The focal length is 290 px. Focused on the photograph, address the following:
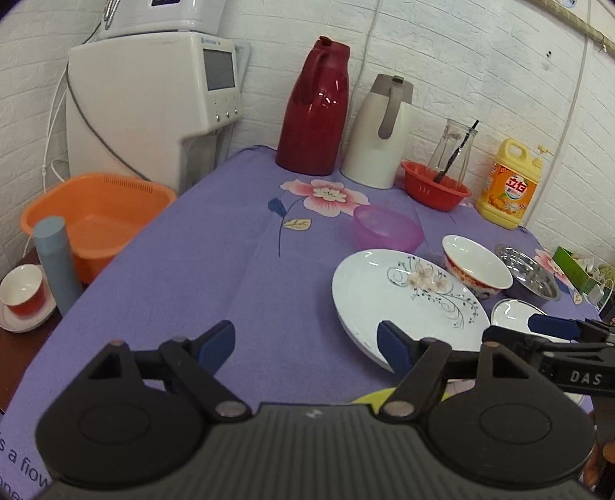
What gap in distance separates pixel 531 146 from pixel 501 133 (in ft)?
0.409

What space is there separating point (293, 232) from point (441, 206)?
1.274 feet

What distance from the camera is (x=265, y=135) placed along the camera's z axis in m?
0.710

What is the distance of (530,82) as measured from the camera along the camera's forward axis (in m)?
0.529

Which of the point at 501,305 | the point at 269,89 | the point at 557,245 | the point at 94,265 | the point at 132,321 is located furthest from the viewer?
the point at 557,245

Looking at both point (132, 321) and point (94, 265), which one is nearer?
point (132, 321)

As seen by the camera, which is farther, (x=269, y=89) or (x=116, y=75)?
(x=269, y=89)

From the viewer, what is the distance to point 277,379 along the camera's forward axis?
199 mm

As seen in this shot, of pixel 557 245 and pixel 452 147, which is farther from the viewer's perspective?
pixel 557 245

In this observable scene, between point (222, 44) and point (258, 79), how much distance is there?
15.4 cm

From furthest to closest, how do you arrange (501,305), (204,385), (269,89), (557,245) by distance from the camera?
(557,245) → (269,89) → (501,305) → (204,385)

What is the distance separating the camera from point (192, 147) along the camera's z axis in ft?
1.865

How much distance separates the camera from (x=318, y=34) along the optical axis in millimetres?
554

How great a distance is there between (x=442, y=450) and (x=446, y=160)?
2.093ft

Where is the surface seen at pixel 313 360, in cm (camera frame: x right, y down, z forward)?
(-0.3, 8.4, 22.1)

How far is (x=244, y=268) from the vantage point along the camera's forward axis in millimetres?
292

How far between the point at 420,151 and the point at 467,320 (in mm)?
558

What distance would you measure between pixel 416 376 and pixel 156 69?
0.628 metres

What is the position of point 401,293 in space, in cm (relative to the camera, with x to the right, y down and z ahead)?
(9.5, 4.2, 31.1)

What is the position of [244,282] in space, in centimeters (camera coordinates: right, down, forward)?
(-7.1, 2.6, 27.5)

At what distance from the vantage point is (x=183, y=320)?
0.714ft

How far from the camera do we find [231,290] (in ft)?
0.857

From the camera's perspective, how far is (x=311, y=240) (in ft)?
1.202
